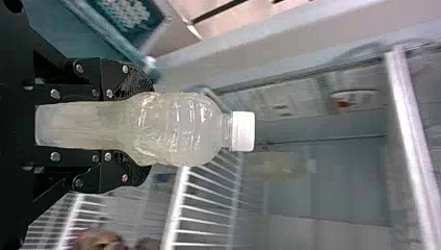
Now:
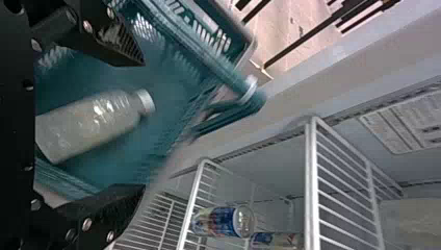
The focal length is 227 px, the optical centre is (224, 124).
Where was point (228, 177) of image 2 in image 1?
hidden
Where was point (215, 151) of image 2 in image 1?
hidden
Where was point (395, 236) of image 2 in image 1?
[248, 175]
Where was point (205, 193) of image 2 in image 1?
hidden
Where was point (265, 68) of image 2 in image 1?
[194, 24]
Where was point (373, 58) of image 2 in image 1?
[242, 54]
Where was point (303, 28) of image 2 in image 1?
out of view
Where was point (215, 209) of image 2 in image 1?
hidden
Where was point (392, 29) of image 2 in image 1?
[253, 38]
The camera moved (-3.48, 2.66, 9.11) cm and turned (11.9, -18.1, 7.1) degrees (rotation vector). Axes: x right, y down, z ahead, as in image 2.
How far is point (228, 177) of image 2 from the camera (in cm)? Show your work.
In image 1: hidden, so can't triangulate
Depth by eye ≈ 57.5 cm
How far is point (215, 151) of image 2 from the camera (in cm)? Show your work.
In image 1: hidden, so can't triangulate
Depth by eye ≈ 48.4 cm
